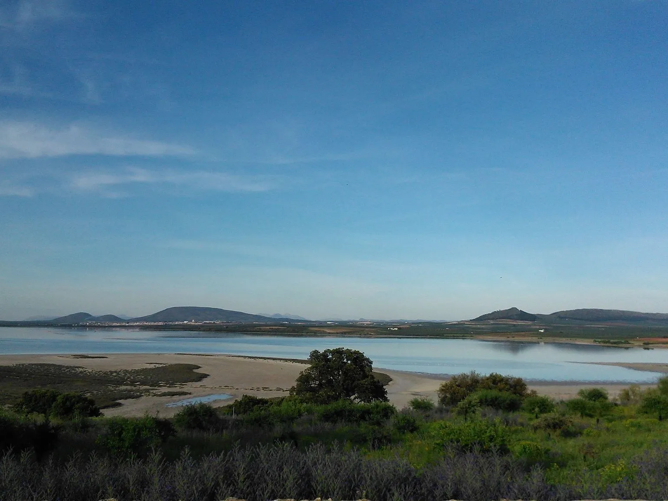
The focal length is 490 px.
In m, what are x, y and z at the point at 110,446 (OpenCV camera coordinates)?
(-3.45, 3.03, 7.51)

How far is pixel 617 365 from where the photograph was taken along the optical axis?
51.0m

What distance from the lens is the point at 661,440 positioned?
11.1 m

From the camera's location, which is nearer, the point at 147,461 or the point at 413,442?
the point at 147,461

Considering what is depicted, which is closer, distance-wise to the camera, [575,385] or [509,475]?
[509,475]

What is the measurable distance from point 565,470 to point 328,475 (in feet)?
14.2

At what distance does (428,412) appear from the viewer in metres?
16.6

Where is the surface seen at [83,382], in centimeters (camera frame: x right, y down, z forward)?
(-1723, 915, 3349)

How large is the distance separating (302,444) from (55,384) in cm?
2957

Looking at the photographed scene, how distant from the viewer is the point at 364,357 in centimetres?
2350

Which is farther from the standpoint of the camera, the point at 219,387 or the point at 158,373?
the point at 158,373

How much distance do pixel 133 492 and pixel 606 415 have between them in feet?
53.5

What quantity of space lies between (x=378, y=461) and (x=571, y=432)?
28.8 feet

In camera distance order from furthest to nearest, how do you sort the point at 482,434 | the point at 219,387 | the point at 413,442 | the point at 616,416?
the point at 219,387
the point at 616,416
the point at 413,442
the point at 482,434

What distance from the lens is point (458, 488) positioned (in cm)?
562

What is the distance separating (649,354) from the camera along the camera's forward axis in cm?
6782

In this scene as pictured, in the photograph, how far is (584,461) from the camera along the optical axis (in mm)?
8551

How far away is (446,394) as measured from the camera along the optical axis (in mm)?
22564

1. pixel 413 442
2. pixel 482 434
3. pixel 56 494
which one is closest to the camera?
pixel 56 494

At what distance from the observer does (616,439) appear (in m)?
11.5

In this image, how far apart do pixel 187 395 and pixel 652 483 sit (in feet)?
89.8

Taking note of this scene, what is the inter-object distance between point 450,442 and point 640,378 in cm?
3878

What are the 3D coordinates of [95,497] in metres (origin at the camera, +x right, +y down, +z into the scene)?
(-2.58, 2.67, 5.25)
